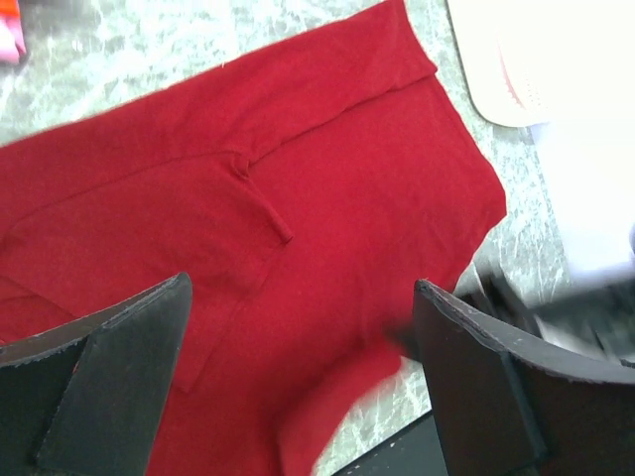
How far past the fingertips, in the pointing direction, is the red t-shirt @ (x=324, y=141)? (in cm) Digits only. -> 29.3
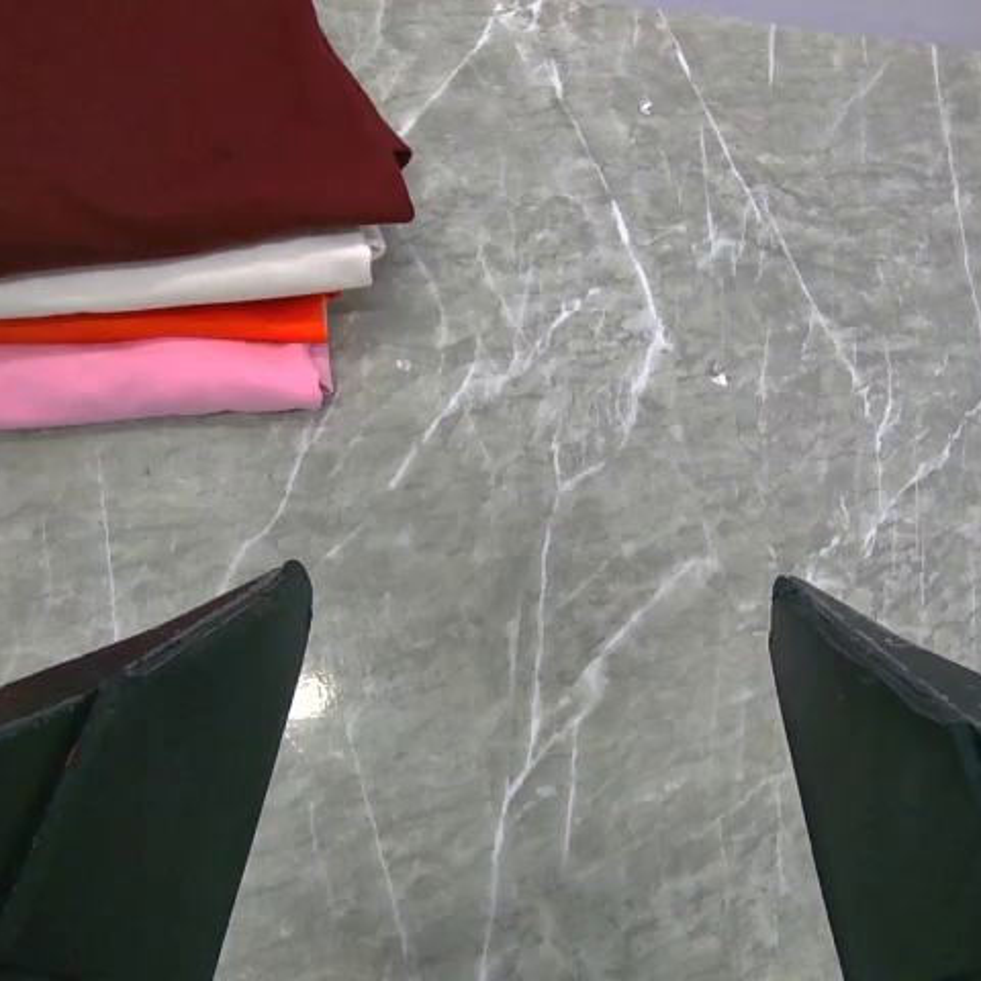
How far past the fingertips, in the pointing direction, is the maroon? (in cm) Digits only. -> 19.8
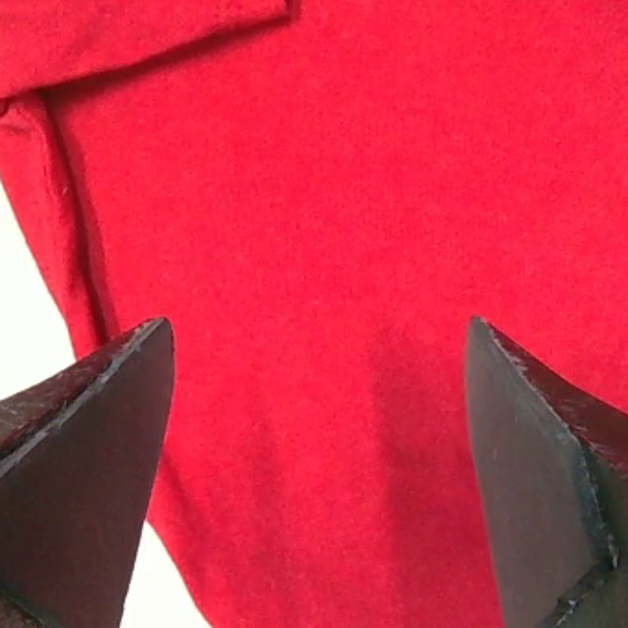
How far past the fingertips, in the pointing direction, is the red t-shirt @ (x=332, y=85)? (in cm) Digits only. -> 10.2
